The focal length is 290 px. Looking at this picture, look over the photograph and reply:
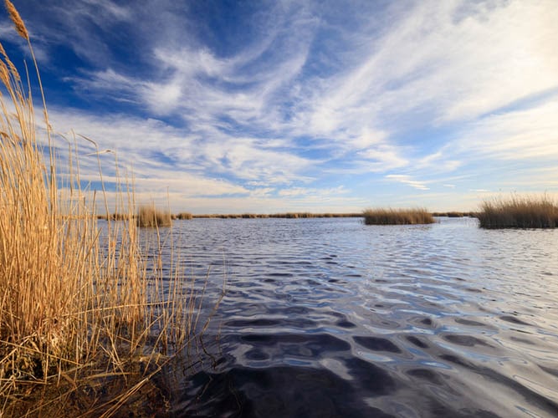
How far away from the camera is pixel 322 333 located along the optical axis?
120 inches

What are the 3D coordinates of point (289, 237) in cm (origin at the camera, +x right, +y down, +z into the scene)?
(44, 126, 1269)

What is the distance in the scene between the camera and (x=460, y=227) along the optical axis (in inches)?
720

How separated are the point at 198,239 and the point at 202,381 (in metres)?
9.70

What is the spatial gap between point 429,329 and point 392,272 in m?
2.84

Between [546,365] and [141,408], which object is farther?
[546,365]

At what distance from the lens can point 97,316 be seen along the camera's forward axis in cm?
258

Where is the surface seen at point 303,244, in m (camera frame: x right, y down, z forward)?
(0.84, 1.27, 10.42)

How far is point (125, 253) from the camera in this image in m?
3.54

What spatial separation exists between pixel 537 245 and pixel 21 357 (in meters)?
12.4

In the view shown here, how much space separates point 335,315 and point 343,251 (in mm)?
5373

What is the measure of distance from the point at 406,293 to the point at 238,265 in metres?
3.60

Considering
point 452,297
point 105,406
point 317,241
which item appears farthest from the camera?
point 317,241

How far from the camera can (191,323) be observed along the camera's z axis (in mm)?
3270

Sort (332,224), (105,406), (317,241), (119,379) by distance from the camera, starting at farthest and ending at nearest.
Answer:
1. (332,224)
2. (317,241)
3. (119,379)
4. (105,406)

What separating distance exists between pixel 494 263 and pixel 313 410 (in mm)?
6496

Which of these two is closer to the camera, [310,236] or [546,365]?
[546,365]

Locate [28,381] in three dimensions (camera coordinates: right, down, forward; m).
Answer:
(-1.59, 1.10, 1.77)

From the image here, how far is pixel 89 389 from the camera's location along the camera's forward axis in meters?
2.00

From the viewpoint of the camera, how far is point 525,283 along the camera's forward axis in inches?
194

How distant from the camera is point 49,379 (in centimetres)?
205

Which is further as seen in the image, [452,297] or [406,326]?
[452,297]

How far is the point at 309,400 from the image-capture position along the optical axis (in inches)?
78.4
